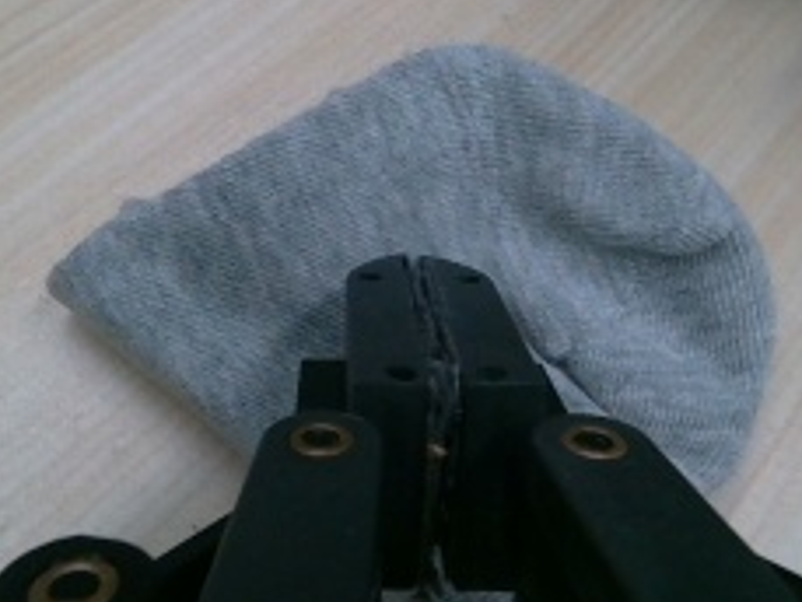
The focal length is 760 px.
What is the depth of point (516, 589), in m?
0.07
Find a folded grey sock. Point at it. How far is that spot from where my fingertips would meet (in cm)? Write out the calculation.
Where the fingertips would meet: at (415, 337), depth ≈ 11.4 cm
Folded grey sock: at (485, 218), depth ≈ 10.5 cm
Ahead = object depth - fingertip depth = 10.5 - 11.4 = -0.9 cm
Right of the fingertips ≈ 0.9 cm
Down from the fingertips ≈ -1.7 cm
Total distance = sqrt(ahead^2 + right^2 + down^2) = sqrt((-0.9)^2 + 0.9^2 + (-1.7)^2) = 2.1 cm
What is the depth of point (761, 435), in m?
0.11
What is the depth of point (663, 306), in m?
0.10
